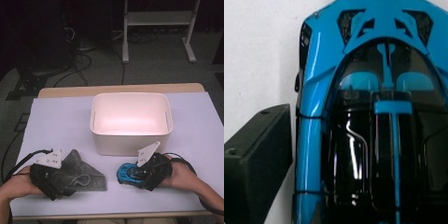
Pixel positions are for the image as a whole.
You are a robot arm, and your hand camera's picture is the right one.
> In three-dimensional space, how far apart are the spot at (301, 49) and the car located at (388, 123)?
3.9 cm
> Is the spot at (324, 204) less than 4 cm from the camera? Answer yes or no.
no
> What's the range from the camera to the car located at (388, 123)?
7.1 cm
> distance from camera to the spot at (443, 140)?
7.2 cm
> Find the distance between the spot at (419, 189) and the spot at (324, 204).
2.6 cm
